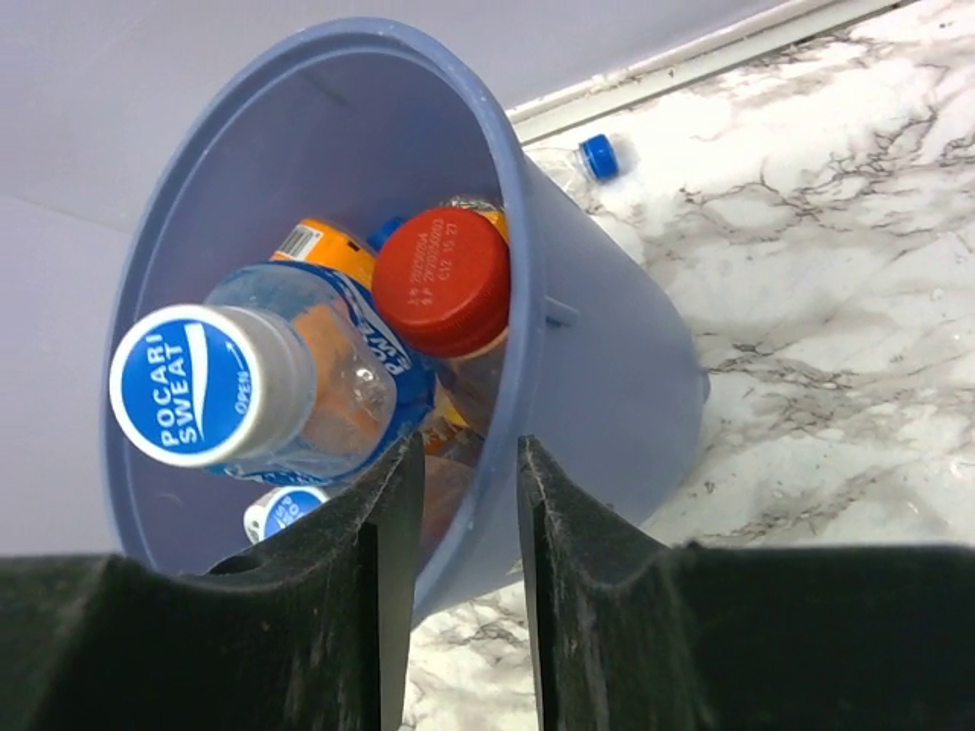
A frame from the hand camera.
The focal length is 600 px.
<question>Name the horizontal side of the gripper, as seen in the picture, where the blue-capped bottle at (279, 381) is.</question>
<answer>left</answer>
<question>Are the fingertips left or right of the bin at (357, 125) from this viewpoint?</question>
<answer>right</answer>
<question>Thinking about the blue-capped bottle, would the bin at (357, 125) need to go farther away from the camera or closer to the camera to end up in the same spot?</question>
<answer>closer</answer>
